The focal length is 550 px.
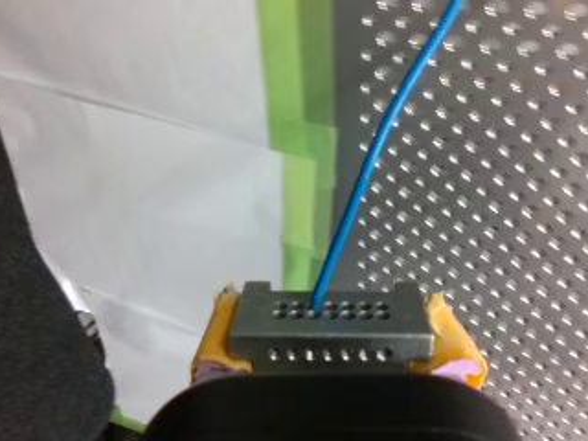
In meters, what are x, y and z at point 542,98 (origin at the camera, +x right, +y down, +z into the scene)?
(0.139, -0.068, 0.305)

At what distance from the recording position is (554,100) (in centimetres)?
30.3

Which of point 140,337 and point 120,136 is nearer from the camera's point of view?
point 120,136

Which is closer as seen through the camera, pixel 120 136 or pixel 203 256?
pixel 120 136

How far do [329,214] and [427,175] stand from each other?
0.08 meters

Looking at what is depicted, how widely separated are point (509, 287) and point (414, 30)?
7.35 inches

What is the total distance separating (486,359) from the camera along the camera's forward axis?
0.42 metres

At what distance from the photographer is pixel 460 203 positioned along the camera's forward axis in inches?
14.23

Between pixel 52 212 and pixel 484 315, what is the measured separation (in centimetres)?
43.5

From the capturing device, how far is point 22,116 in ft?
1.69

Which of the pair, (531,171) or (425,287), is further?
(425,287)

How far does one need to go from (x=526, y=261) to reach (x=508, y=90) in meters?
0.12

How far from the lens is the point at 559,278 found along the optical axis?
0.36 meters

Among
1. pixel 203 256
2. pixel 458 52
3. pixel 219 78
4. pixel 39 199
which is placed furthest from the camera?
pixel 39 199

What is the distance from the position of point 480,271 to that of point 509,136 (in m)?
0.10

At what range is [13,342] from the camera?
622mm

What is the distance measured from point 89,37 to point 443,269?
0.32 m

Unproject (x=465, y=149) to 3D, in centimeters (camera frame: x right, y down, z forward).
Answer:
(10.7, -4.4, 34.0)

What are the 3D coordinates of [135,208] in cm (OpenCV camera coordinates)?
(-14.5, -1.1, 51.8)

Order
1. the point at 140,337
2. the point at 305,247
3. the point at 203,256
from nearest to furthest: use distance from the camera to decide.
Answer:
1. the point at 305,247
2. the point at 203,256
3. the point at 140,337

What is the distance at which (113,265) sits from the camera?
1.948ft

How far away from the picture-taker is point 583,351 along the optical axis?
381mm

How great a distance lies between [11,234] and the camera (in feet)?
2.00
